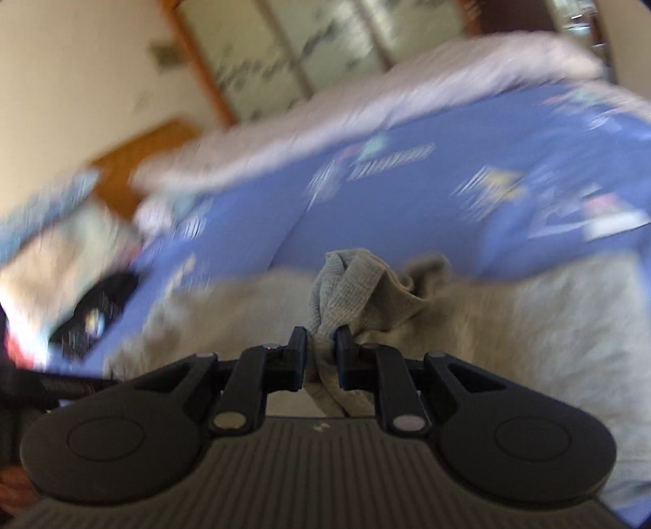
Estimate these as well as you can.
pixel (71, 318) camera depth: 53.2 cm
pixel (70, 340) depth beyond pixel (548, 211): 21.6 cm
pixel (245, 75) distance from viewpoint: 199.5 cm
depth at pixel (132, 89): 141.2 cm
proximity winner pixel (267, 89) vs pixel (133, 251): Pixel (133, 251)
